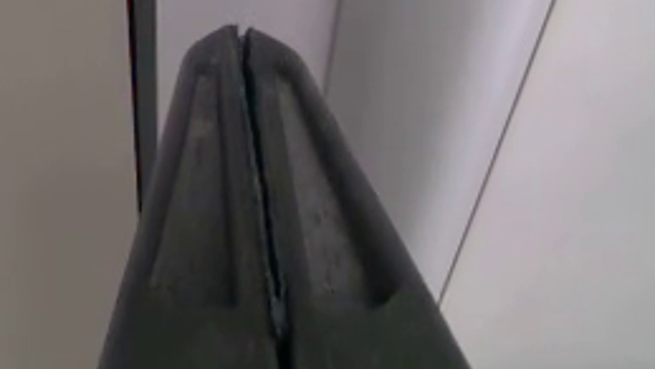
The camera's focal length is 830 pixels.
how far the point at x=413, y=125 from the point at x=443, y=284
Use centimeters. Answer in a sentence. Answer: The point at x=413, y=125 and the point at x=443, y=284 sit about 10.3 cm from each other.
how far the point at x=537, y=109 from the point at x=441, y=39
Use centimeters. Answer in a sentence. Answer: The point at x=537, y=109 and the point at x=441, y=39 sit about 7.4 cm from each other.
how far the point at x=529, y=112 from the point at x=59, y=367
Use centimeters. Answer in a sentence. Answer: The point at x=529, y=112 and the point at x=59, y=367 sit about 34.6 cm from each other.
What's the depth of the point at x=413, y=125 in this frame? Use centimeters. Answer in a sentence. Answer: From the viewpoint of this photo, the point at x=413, y=125 is 54.0 cm away.
